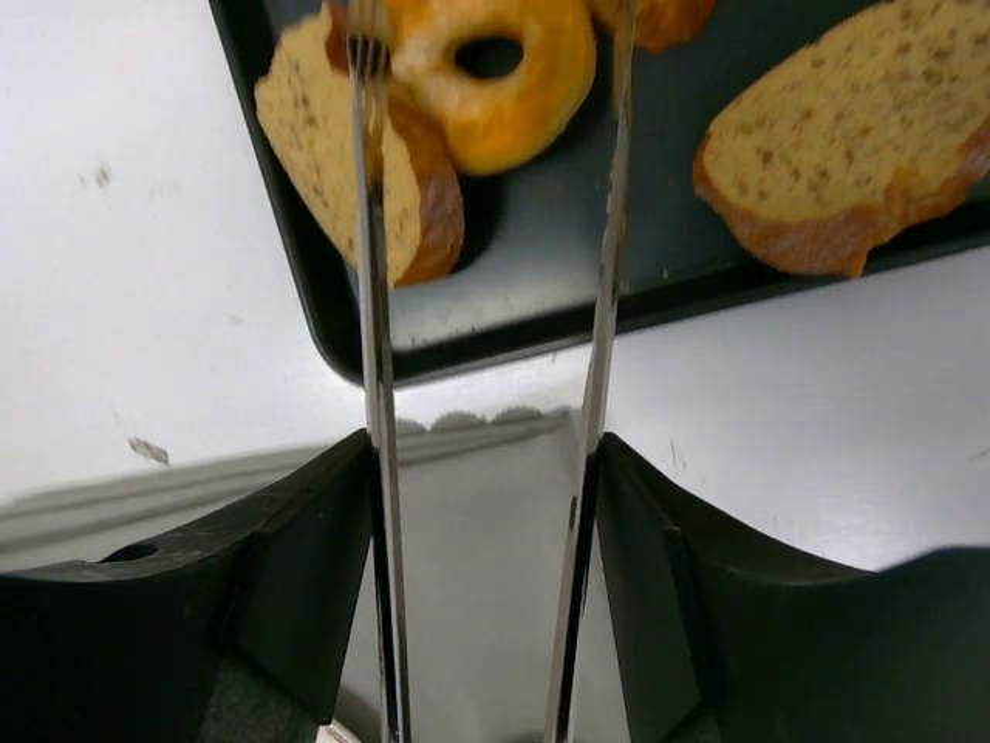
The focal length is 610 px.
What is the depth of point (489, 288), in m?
0.296
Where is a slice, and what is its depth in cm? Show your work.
Pixel: (857, 143)
Edge pixels: (808, 46), (929, 218)
Apparent size = sqrt((929 - 808)^2 + (218 - 46)^2) = 210 px
Actual size ≈ 7.6 cm
Distance = focal length * actual size / apparent size = 610 * 7.6 / 210 = 22.1 cm
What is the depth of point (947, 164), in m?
0.201
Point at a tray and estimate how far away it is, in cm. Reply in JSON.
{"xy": [517, 297], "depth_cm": 29.2}
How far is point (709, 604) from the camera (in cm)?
6.3
